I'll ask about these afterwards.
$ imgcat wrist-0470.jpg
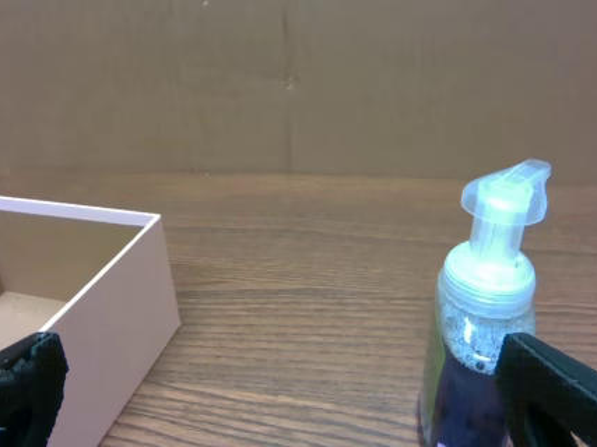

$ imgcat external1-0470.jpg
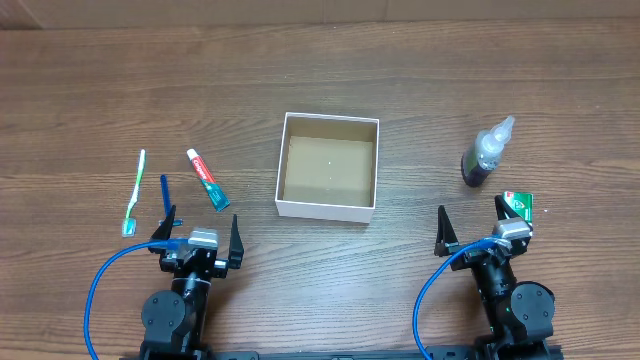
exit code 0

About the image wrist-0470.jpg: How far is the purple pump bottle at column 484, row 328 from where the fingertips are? The fingertips are 0.144 m from the purple pump bottle at column 484, row 328.
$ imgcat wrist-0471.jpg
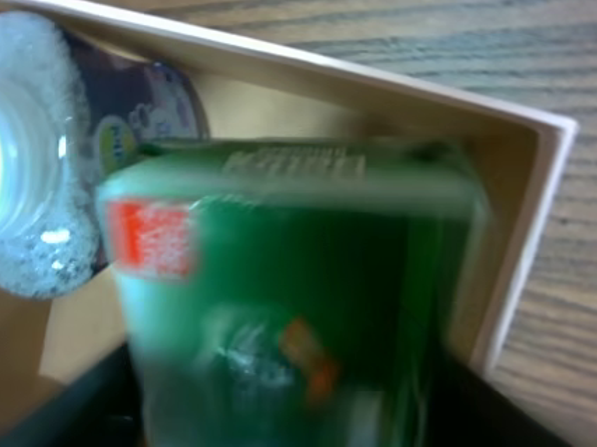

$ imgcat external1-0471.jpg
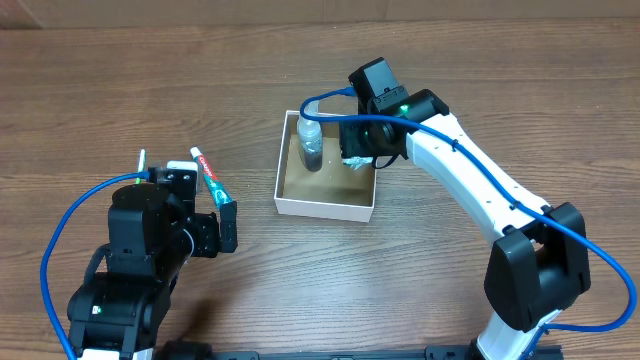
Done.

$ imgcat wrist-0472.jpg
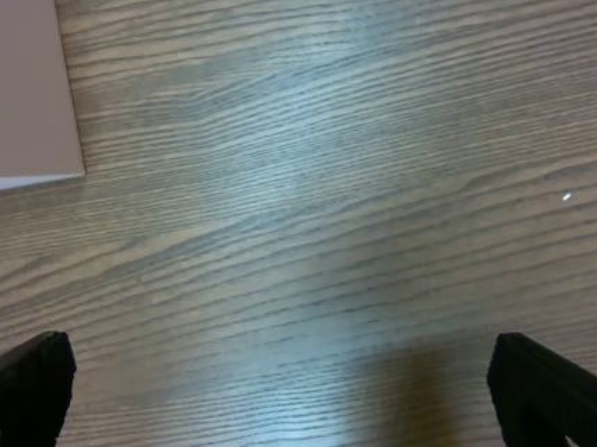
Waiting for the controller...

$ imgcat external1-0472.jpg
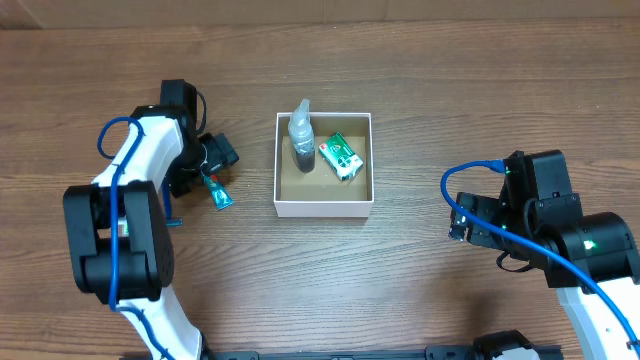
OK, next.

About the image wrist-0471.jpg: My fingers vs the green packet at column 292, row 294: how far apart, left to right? 0.003 m to the right, more or less.
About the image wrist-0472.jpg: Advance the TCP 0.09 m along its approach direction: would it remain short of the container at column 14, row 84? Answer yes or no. yes
